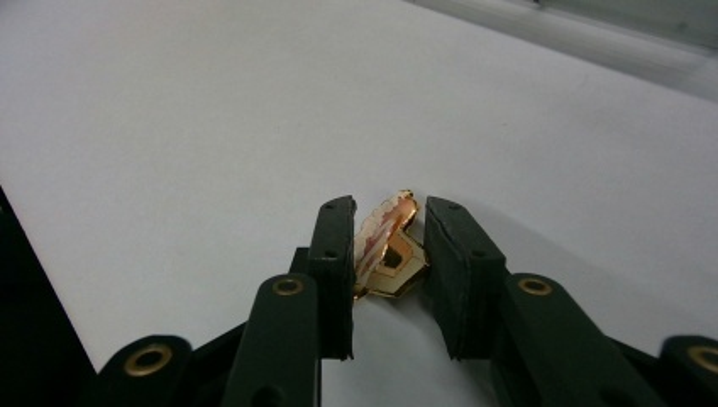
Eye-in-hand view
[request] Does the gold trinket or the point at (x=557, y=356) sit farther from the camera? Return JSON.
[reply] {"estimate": "gold trinket"}
